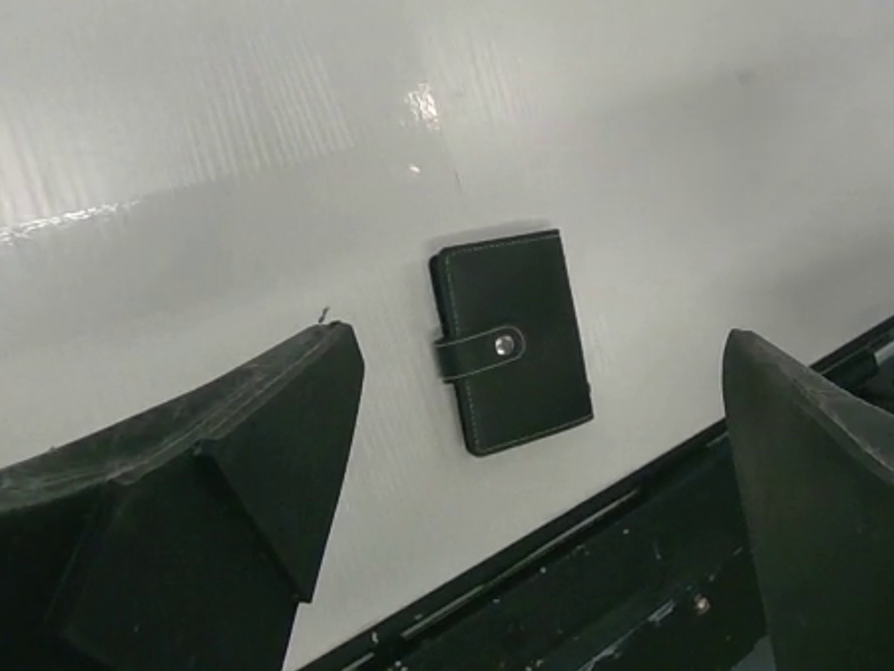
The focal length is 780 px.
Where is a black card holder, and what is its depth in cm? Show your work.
Location: (510, 357)
Edges: (489, 242), (527, 441)
Span in the image = √((527 - 489)² + (441 - 242)²) = 203 px
Real span ≈ 10.3 cm
Distance = focal length × real span / span in the image = 780 × 10.3 / 203 = 39.6 cm
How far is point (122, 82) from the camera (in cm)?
31.7
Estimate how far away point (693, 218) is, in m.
0.492
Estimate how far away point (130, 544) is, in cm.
7.3
